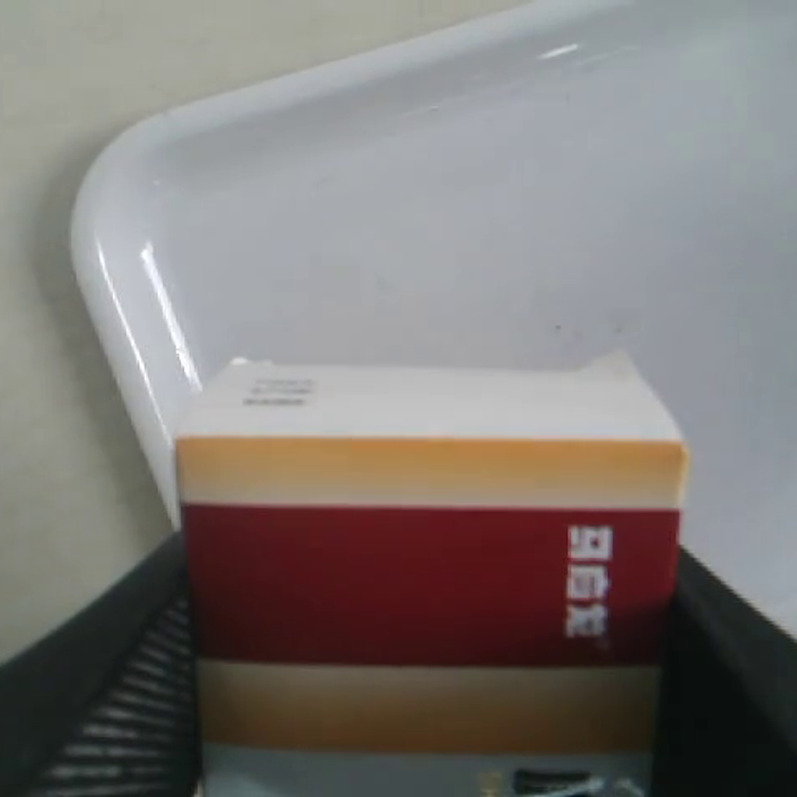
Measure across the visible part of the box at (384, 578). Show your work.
True size ≈ 5.6 cm
Endpoints: (191, 581), (675, 575)
Apparent size = √((675 − 191)² + (581 − 575)²) = 484 px
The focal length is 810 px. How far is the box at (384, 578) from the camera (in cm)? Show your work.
Depth = focal length × true size ÷ apparent size = 810 × 5.6 ÷ 484 = 9.4 cm
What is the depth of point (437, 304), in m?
0.213
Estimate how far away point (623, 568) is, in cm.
9.1
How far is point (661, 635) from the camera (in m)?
0.096
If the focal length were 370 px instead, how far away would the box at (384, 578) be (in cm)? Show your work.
Depth = focal length × true size ÷ apparent size = 370 × 5.6 ÷ 484 = 4.3 cm
